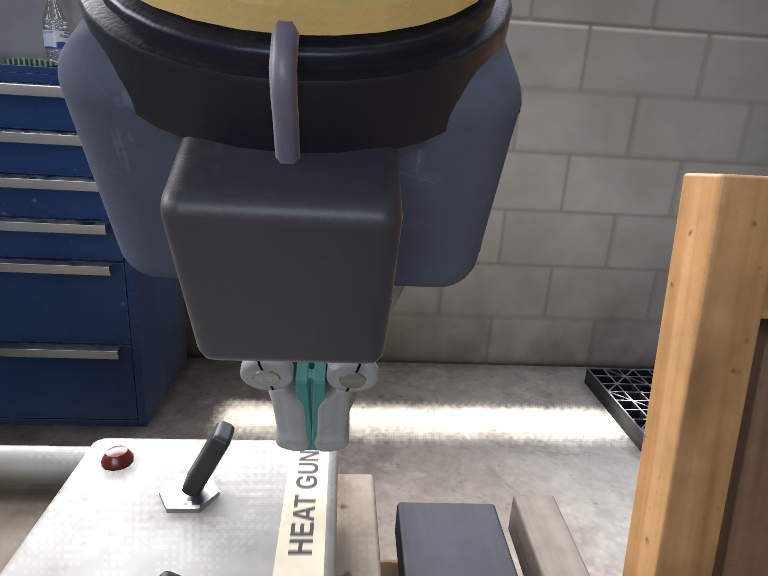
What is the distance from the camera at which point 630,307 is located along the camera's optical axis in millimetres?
2163

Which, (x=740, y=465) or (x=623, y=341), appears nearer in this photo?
(x=740, y=465)

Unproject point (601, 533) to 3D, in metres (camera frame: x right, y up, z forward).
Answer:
(0.517, -0.583, 1.371)

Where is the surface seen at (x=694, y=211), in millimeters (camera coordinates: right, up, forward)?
(167, 41, 310)

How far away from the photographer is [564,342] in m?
2.19

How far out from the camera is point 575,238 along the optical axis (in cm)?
206.1

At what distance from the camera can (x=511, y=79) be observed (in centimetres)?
8.8

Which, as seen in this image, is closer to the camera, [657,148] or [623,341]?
[657,148]

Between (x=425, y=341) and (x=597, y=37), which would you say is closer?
(x=597, y=37)

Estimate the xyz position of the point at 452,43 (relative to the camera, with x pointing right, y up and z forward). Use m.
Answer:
(0.010, 0.035, 0.082)

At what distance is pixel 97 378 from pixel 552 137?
5.243ft

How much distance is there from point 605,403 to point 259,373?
1974 mm

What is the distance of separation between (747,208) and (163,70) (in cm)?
30.6

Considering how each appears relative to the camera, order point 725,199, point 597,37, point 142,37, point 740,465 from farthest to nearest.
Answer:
point 597,37 > point 740,465 > point 725,199 > point 142,37

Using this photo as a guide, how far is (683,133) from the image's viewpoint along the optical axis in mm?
1964

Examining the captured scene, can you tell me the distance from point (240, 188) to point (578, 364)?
2.31 meters

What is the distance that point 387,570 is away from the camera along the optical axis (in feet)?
0.93

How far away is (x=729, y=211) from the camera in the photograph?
293 millimetres

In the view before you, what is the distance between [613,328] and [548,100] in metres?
0.89

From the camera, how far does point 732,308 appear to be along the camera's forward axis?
305mm

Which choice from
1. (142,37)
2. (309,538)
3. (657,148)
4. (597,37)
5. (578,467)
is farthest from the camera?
(657,148)

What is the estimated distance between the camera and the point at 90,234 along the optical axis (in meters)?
1.49

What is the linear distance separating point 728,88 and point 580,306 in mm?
873
